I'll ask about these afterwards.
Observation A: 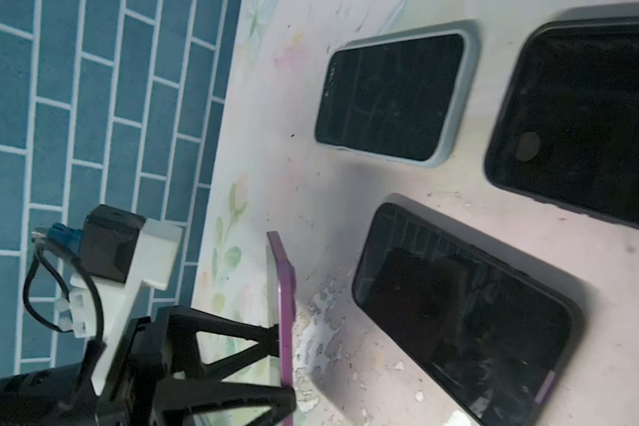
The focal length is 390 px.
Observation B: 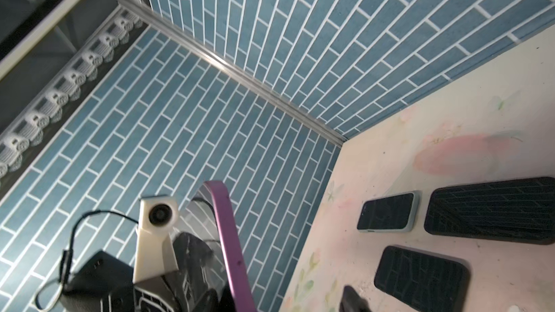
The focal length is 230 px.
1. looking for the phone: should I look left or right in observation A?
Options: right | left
right
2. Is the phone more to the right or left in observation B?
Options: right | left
right
